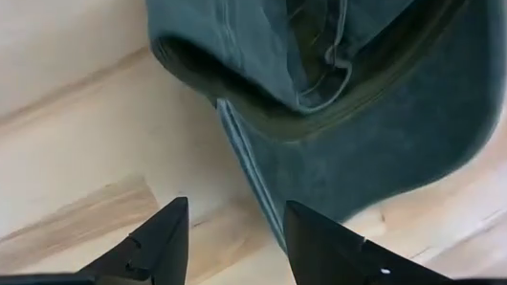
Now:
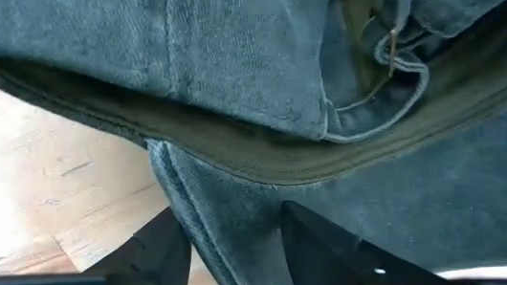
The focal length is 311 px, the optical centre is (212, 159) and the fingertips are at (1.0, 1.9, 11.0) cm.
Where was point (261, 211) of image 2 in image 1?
[270, 156]
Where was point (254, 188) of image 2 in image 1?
[266, 140]
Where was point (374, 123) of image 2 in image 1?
[322, 101]
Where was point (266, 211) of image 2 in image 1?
[271, 155]
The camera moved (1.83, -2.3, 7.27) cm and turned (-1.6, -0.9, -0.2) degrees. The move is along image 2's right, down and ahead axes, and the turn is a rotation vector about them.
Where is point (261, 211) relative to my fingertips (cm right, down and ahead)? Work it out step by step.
In image 1: (270, 156)
Lens distortion: small
Corrected for the turn = (270, 156) rotated by (1.6, 0.9, 0.2) degrees = (275, 147)
Disparity in y = 147 − 211 = -64 px
Pixels from centre = 147 − 159 = -12 px
Depth = (focal length × move down − pixels from centre × move ahead) / disparity = (311 × (-2.3) − (-12) × 7.27) / (-64) = (-715.3 − (-87.24)) / (-64) = -628.06 / (-64) = 9.8 cm
Right of the camera = (x − centre x) × depth / focal length = (261 − 212) × 9.8 / 311 = 1.5 cm
Down from the camera = (y − centre y) × depth / focal length = (211 − 159) × 9.8 / 311 = 1.6 cm
From the fingertips = (right, down, depth) − fingertips = (1.5, 1.6, 9.8) − (1.0, 1.9, 11.0) = (0.5, -0.3, -1.2) cm
Would the fingertips close on that exact spot? yes
